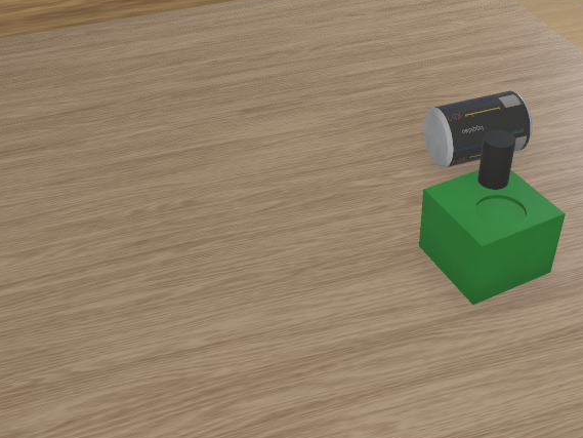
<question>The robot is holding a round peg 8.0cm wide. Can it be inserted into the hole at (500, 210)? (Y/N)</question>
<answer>N</answer>
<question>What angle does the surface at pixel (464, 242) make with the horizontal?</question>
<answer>approx. 90°</answer>
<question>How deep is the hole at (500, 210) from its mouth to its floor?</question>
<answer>approx. 0.4cm</answer>
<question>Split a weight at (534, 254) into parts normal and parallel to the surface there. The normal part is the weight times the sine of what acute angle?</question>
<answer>approx. 0°</answer>
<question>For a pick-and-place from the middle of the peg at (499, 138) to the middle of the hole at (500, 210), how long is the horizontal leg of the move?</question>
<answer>approx. 4.7cm</answer>
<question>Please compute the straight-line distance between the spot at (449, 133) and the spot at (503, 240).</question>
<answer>approx. 20.0cm</answer>
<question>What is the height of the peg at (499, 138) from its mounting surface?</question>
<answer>approx. 5.1cm</answer>
